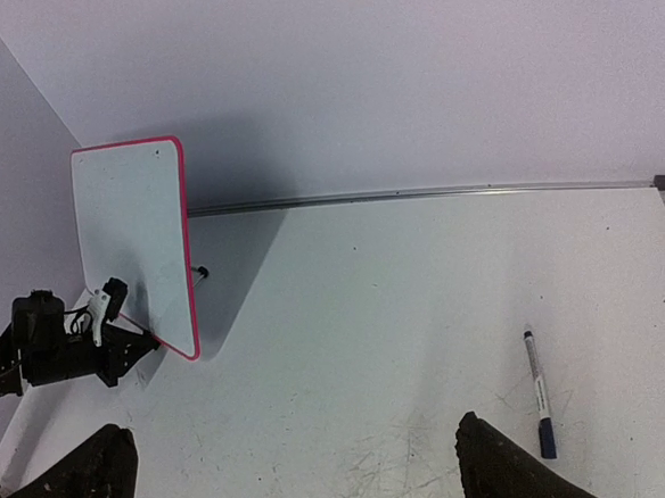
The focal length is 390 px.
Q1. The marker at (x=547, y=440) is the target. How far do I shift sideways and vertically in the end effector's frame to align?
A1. Right by 240 mm / down by 202 mm

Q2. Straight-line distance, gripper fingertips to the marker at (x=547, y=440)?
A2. Around 336 mm

